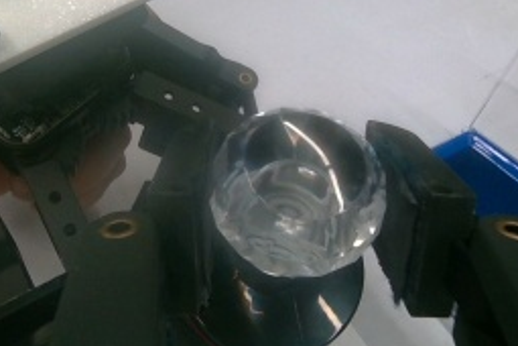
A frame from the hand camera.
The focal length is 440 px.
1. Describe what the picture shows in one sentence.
A clear, faceted round object sits between the two black jaws of a gripper, with a shiny dark object below it and a bit of blue at the right.
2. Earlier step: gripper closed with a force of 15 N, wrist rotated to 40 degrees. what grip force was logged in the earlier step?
15 N
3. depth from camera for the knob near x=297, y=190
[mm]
85 millimeters
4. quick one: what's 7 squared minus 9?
40
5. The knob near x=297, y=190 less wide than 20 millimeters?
no
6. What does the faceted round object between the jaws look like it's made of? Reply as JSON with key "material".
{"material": "clear glass or crystal-like plastic"}
